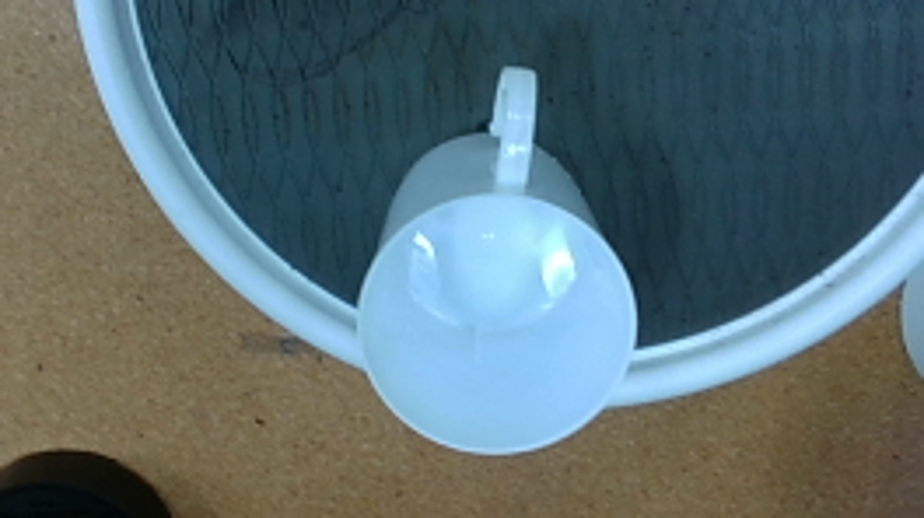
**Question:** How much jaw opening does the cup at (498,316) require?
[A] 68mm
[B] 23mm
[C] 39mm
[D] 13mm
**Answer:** A

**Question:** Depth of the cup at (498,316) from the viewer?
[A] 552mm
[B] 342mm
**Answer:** B

